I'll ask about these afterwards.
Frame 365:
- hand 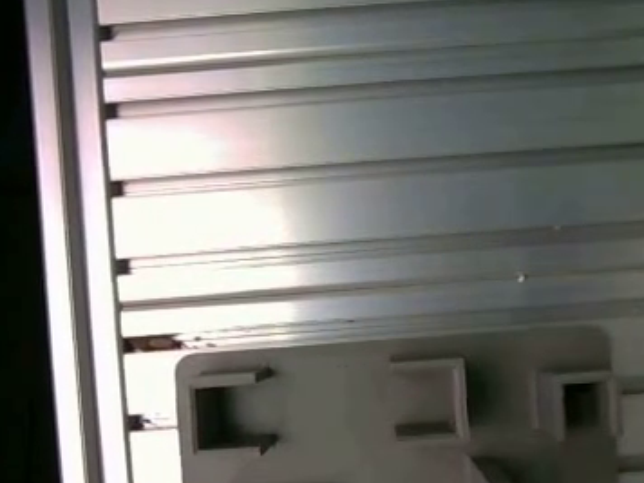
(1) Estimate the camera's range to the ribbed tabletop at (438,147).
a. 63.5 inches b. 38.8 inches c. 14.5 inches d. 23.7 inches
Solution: c
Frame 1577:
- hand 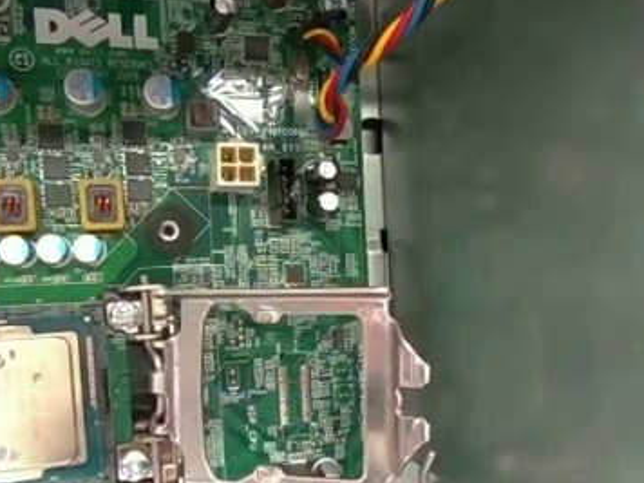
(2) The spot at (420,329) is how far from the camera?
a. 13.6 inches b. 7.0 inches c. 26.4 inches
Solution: b
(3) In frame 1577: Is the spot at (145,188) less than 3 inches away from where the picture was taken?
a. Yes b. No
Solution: b
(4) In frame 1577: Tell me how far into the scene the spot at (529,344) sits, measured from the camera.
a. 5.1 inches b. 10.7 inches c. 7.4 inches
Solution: a
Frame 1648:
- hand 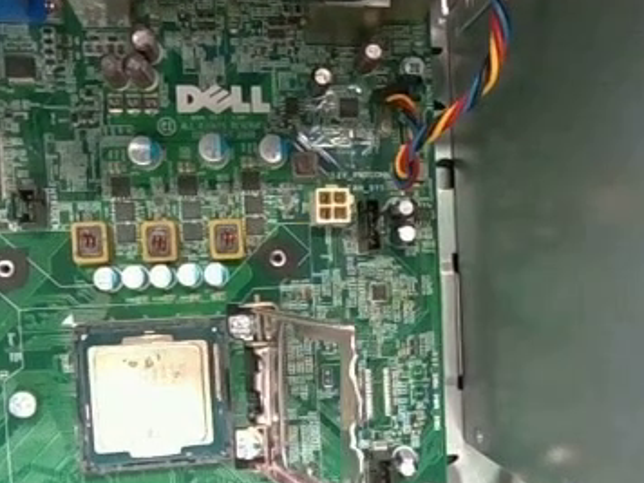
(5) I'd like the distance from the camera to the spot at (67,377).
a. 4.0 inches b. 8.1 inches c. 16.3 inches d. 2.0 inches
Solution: b
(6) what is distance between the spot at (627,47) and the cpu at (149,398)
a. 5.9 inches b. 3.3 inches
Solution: a
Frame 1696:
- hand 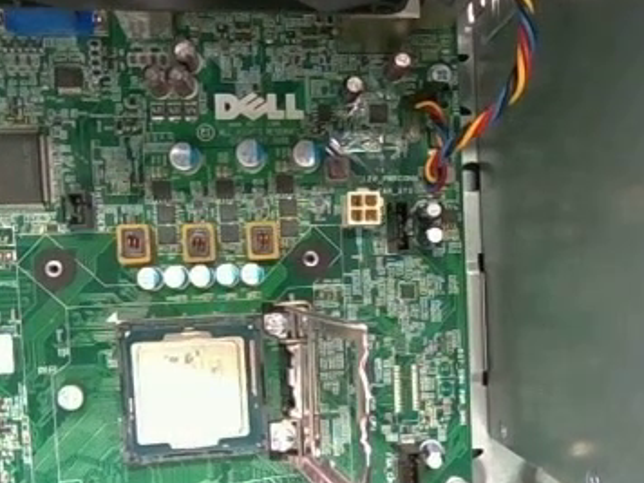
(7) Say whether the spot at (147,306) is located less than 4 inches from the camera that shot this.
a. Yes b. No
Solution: b
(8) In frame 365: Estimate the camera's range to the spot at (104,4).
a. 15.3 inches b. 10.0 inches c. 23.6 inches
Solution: a
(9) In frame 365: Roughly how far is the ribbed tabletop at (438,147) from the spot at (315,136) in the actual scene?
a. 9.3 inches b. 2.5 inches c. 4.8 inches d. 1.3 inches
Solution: b
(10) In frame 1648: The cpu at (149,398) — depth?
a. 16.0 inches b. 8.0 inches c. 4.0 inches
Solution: b
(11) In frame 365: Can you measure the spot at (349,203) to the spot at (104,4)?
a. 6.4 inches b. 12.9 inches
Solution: a
